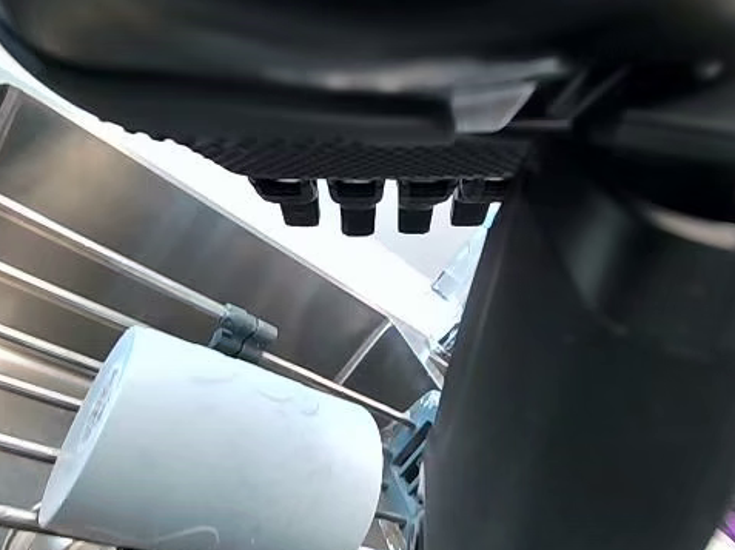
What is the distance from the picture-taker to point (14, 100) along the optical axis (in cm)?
31.5

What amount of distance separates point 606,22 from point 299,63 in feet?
0.09

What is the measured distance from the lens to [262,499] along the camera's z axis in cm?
16.3

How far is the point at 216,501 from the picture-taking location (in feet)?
0.51

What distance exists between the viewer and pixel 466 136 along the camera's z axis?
5.6 cm

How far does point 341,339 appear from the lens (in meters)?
0.48

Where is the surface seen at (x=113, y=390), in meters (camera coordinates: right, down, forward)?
(-0.085, 0.039, 0.154)

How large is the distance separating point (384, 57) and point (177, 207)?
36.7 cm

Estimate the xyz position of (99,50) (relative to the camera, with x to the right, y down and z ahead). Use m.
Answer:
(-0.026, -0.022, 0.047)

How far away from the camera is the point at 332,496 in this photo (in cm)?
17.8

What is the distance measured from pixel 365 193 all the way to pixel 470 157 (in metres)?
0.07

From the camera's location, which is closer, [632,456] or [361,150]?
[632,456]

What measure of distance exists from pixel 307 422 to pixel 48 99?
11.95 inches

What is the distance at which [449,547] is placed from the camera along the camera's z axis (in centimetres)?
6.4

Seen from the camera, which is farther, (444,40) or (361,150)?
(361,150)

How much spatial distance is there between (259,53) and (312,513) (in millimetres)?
170

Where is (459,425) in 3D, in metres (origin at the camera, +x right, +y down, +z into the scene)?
(0.013, 0.021, 0.062)

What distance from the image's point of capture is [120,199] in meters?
0.36

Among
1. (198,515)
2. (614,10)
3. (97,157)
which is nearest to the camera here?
(614,10)

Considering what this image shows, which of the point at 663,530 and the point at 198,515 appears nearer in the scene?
the point at 663,530

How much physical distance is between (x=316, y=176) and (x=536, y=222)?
0.05m

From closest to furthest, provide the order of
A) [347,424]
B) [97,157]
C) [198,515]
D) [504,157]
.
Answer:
[504,157]
[198,515]
[347,424]
[97,157]

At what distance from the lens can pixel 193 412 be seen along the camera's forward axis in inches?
6.30
